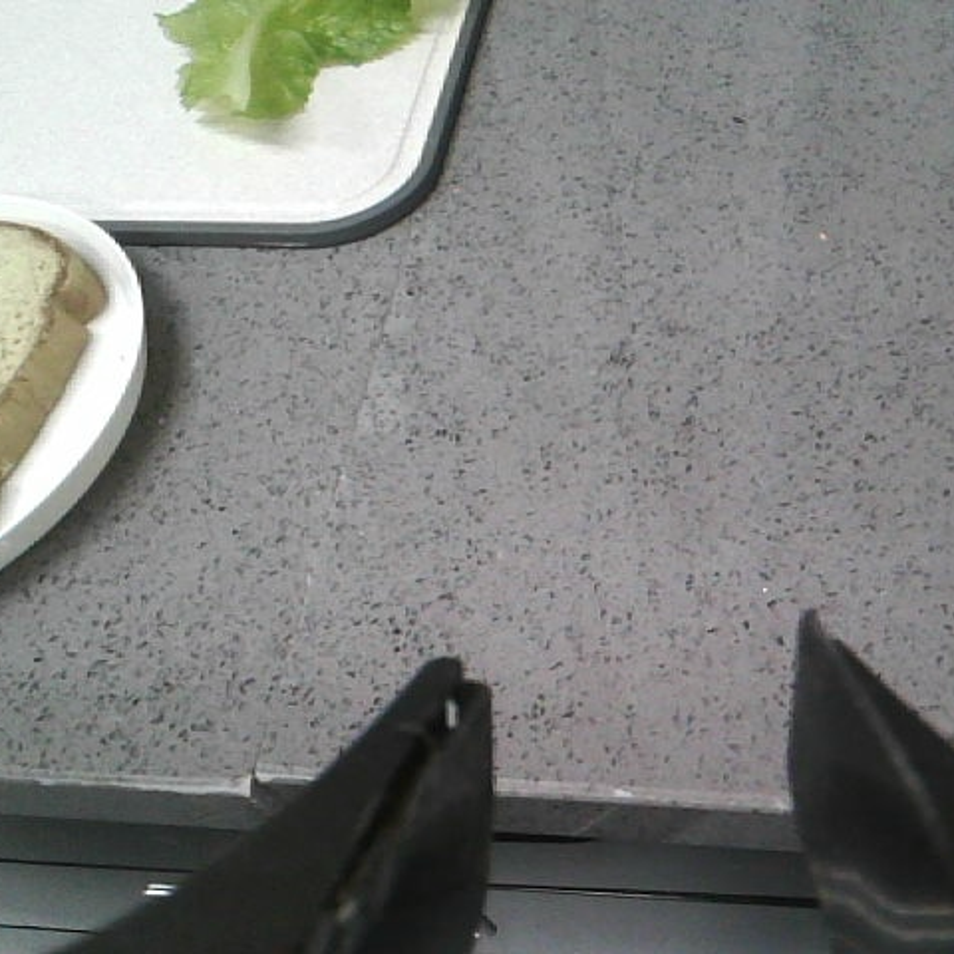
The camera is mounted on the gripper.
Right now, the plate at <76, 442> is 0.268m from the gripper tips.
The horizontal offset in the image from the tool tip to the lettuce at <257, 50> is 0.151m left.
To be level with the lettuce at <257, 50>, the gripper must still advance 0.334m.
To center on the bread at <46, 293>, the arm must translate left.
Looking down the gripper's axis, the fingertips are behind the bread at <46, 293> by 0.229m.
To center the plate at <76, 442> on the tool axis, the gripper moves 0.177m left and 0.036m down.
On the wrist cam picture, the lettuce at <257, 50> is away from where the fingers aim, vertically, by 0.084m up.
